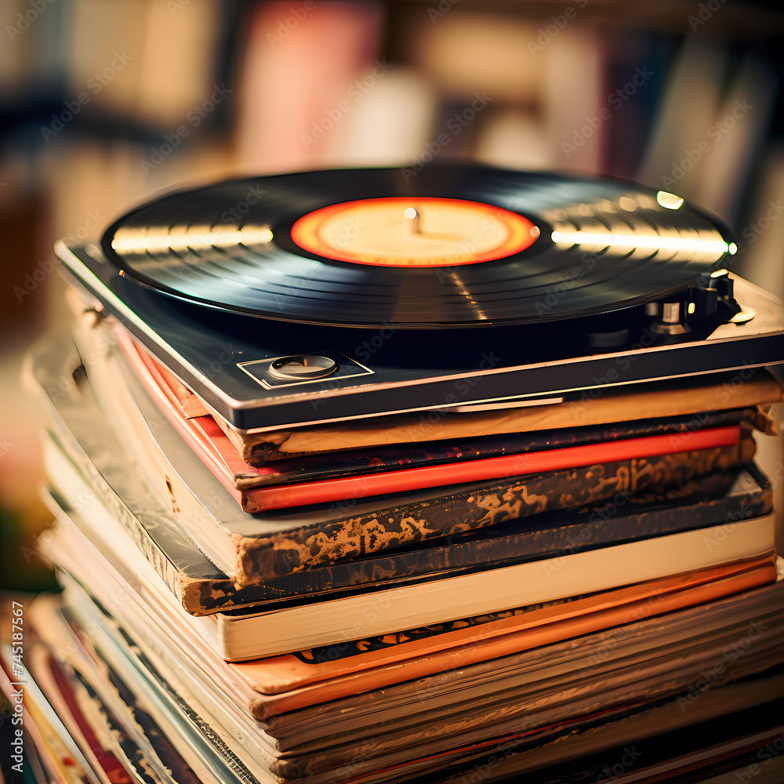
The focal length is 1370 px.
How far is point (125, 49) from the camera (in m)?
0.925
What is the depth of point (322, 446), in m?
0.536
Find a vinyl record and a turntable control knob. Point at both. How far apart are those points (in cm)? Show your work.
Vinyl record: at (417, 248), depth ~ 64.2 cm
Turntable control knob: at (303, 367), depth ~ 53.7 cm
Gap across the image ~ 7.4 cm
Depth gap = 64.2 - 53.7 = 10.5 cm
Straight-line distance = sqrt(gap across the image**2 + depth gap**2) = sqrt(7.4**2 + 10.5**2) = 12.8 cm
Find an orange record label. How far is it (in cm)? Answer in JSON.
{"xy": [413, 232], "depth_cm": 66.3}
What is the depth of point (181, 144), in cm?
95.8
